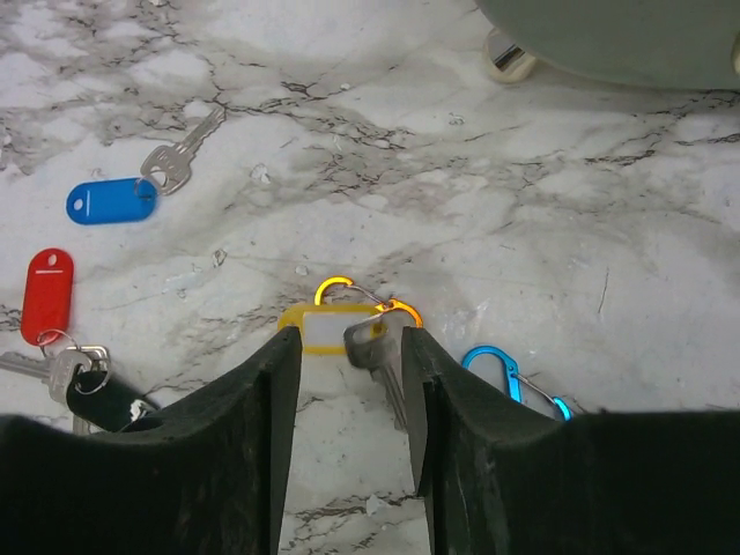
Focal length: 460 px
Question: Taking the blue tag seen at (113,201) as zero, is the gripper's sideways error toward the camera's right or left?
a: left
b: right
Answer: b

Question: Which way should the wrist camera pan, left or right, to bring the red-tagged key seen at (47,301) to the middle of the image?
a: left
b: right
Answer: a

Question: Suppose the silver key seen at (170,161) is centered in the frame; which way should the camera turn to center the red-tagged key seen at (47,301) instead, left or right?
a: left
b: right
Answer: a

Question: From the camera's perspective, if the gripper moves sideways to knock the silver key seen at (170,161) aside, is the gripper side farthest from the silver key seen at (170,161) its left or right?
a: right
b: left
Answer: a

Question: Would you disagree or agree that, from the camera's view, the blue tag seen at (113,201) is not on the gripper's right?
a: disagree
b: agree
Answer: b

